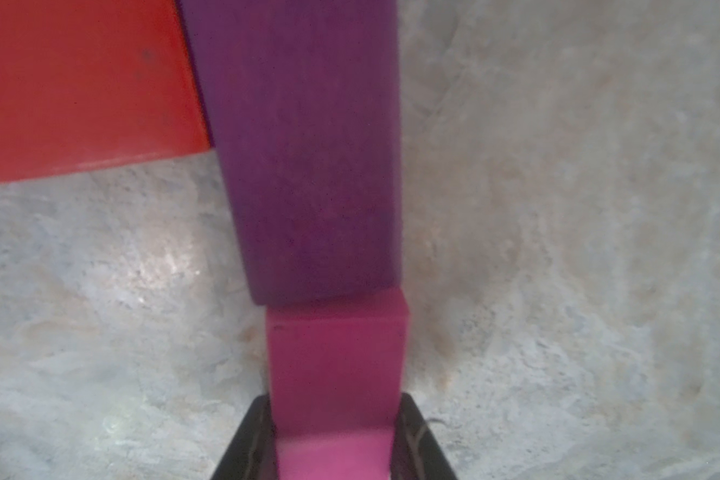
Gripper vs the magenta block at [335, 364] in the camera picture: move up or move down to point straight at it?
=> up
